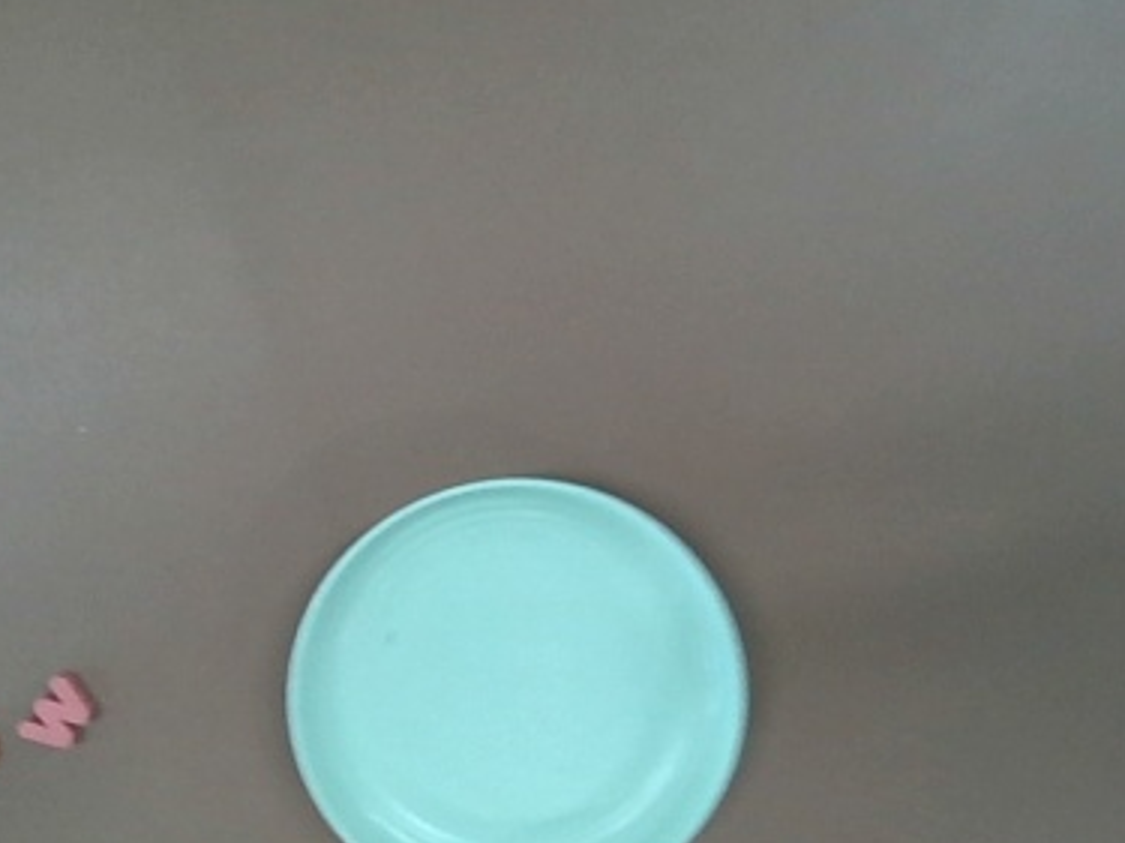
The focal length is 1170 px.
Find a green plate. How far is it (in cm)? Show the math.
Position in the image: (517, 697)
Opposite edges: (286, 697), (748, 697)
Size in pixels = 748 − 286 = 462 px
Real size ≈ 20.2 cm
Depth = focal length × real size ÷ size in pixels = 1170 × 20.2 ÷ 462 = 51.2 cm
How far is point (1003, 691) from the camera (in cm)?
52.3
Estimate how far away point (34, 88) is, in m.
0.500
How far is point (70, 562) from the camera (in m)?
0.530
